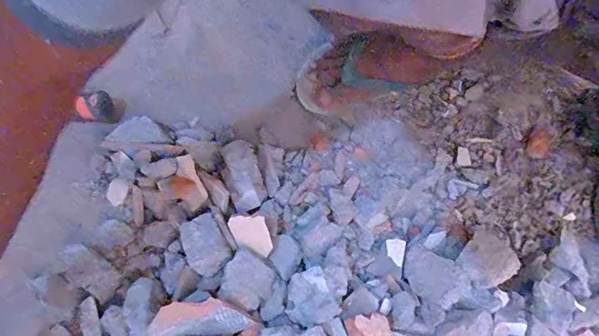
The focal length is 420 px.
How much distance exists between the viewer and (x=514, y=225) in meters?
0.51

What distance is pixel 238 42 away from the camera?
604 millimetres

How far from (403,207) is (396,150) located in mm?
83

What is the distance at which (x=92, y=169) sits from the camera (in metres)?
0.54

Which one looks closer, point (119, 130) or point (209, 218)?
point (209, 218)

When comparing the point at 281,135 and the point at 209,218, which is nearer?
the point at 209,218

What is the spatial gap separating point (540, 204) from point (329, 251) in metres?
0.28

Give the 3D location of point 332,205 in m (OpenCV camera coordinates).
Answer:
(0.041, 0.047, 0.511)

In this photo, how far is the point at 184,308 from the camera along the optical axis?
0.41 metres

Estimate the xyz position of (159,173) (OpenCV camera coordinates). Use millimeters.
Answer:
(-169, 7, 504)

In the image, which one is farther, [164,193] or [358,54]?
[358,54]

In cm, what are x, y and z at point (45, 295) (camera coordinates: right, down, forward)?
(-29.0, 14.7, 48.1)

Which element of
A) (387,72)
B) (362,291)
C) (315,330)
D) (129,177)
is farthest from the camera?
(387,72)

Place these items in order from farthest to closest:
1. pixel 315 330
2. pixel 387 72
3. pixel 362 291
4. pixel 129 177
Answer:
1. pixel 387 72
2. pixel 129 177
3. pixel 362 291
4. pixel 315 330

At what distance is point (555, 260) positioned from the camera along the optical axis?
48.4 centimetres

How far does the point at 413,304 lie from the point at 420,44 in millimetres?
347

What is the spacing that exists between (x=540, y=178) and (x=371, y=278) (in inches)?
10.42

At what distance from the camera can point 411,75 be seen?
58.0cm

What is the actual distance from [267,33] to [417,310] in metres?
0.43

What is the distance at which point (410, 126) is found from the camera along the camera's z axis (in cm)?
57.0

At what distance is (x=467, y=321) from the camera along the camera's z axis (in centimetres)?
44.6

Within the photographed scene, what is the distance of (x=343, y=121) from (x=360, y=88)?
0.05 metres

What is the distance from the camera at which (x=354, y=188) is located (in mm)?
526
